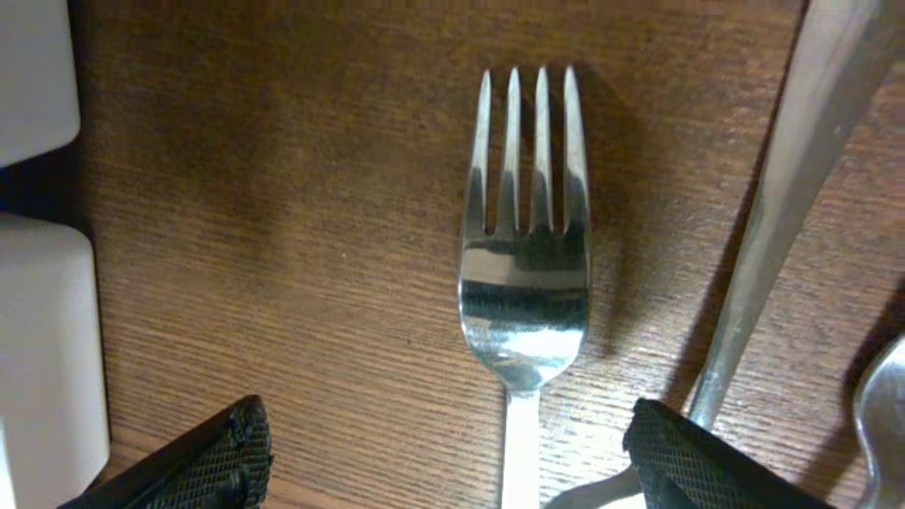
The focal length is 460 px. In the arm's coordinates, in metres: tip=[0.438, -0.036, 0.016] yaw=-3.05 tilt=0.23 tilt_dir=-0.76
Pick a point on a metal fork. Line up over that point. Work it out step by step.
Metal fork: pixel (526, 306)
Where the gripper would land: (462, 364)
Gap right in the picture ≈ 0.015 m
Gap up in the picture ≈ 0.024 m
Picture right, in the arm's axes = (cos(yaw), sin(yaw)) = (cos(-3.05), sin(-3.05)) = (-0.996, -0.091)
Picture up, in the arm's axes = (-sin(yaw), cos(yaw)) = (0.091, -0.996)
Move = gap right × picture right + gap up × picture up = 0.015 × (-0.996, -0.091) + 0.024 × (0.091, -0.996) = (-0.013, -0.025) m
New position = tip + move = (0.438, -0.036) + (-0.013, -0.025) = (0.425, -0.061) m
Distance to move = √((-0.013)² + (-0.025)²) = 0.028 m
Lined up already (within 0.02 m)? 0.028 ≥ 0.02, so no
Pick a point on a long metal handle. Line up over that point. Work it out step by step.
Long metal handle: pixel (771, 225)
Where the gripper would land: (462, 364)
Gap right in the picture ≈ 0.066 m
Gap up in the picture ≈ 0.039 m
Picture right, in the arm's axes = (cos(yaw), sin(yaw)) = (cos(-3.05), sin(-3.05)) = (-0.996, -0.091)
Picture up, in the arm's axes = (-sin(yaw), cos(yaw)) = (0.091, -0.996)
Move = gap right × picture right + gap up × picture up = 0.066 × (-0.996, -0.091) + 0.039 × (0.091, -0.996) = (-0.062, -0.045) m
New position = tip + move = (0.438, -0.036) + (-0.062, -0.045) = (0.376, -0.081) m
Distance to move = √((-0.062)² + (-0.045)²) = 0.077 m
Lined up already (within 0.02 m)? 0.077 ≥ 0.02, so no
